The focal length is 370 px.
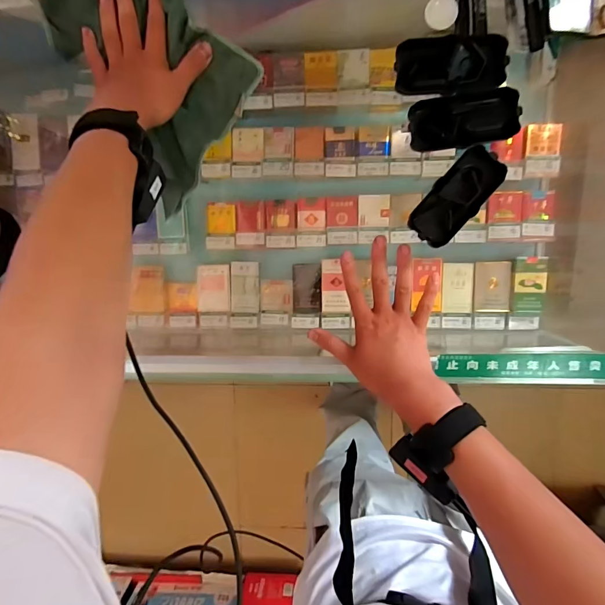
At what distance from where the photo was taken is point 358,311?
426mm

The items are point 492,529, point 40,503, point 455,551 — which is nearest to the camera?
point 40,503

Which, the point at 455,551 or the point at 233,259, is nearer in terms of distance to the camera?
the point at 455,551

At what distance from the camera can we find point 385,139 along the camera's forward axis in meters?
0.648

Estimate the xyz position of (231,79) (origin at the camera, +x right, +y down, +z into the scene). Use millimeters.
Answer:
(-80, -251, 415)

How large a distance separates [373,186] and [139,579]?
5.858ft

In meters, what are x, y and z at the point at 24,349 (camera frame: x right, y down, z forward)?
(-0.148, 0.025, 0.195)

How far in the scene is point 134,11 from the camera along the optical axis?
1.335 feet

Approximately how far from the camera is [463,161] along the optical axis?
15.52 inches

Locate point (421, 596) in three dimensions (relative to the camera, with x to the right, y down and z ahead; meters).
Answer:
(0.129, 0.318, 0.399)

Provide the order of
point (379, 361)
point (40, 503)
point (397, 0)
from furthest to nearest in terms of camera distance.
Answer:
1. point (397, 0)
2. point (379, 361)
3. point (40, 503)

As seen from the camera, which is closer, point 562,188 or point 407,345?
point 407,345

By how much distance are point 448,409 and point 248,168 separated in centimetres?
52.7

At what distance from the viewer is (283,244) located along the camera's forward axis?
26.79 inches

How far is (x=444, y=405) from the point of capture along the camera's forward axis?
0.345 metres

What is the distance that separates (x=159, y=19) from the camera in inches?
15.95

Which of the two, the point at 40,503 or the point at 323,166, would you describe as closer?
the point at 40,503

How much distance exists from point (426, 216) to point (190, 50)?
31.8 cm

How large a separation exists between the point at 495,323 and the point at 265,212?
1.572 ft

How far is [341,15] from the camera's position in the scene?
0.601 meters

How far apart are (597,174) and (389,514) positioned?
3.658 feet

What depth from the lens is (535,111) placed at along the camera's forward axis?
0.660 meters

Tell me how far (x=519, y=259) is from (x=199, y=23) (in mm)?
688
